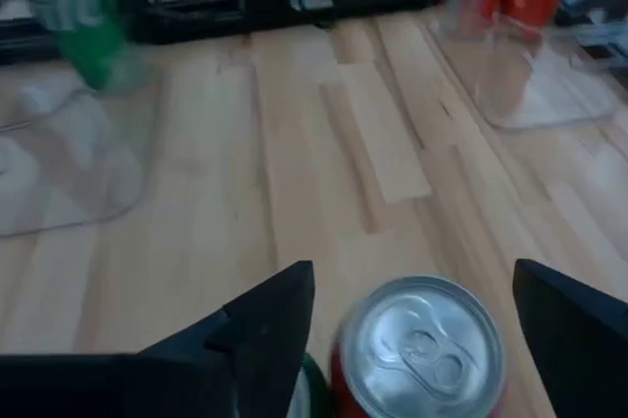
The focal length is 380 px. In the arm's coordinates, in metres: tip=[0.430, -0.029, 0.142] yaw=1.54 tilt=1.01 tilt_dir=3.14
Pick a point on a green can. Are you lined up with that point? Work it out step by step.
Green can: at (83, 22)
Going straight down, the gripper lands at: (401, 316)
Gap right in the picture: about -0.280 m
Gap up in the picture: about 0.298 m
Picture right, in the arm's axes = (cos(yaw), sin(yaw)) = (cos(1.54), sin(1.54)) = (0.031, 1.000)
Picture up, in the arm's axes = (-sin(yaw), cos(yaw)) = (-1.000, 0.031)
Move = gap right * picture right + gap up * picture up = -0.280 * (0.031, 1.000) + 0.298 * (-1.000, 0.031) = (-0.307, -0.271) m
Target = tip + move = (0.430, -0.029) + (-0.307, -0.271) = (0.123, -0.300) m
Distance to move = sqrt((-0.307)^2 + (-0.271)^2) = 0.409 m
Lined up (within 0.02 m)? 0.409 >= 0.02, so no
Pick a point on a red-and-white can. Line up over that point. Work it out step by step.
Red-and-white can: at (416, 355)
Going straight down, the gripper lands at: (401, 316)
Gap right in the picture: about 0.004 m
Gap up in the picture: about -0.014 m
Picture right, in the arm's axes = (cos(yaw), sin(yaw)) = (cos(1.54), sin(1.54)) = (0.031, 1.000)
Picture up, in the arm's axes = (-sin(yaw), cos(yaw)) = (-1.000, 0.031)
Move = gap right * picture right + gap up * picture up = 0.004 * (0.031, 1.000) + (-0.014) * (-1.000, 0.031) = (0.014, 0.004) m
Target = tip + move = (0.430, -0.029) + (0.014, 0.004) = (0.444, -0.025) m
Distance to move = sqrt(0.014^2 + 0.004^2) = 0.015 m
Already lined up (within 0.02 m)? 0.015 < 0.02, so yes
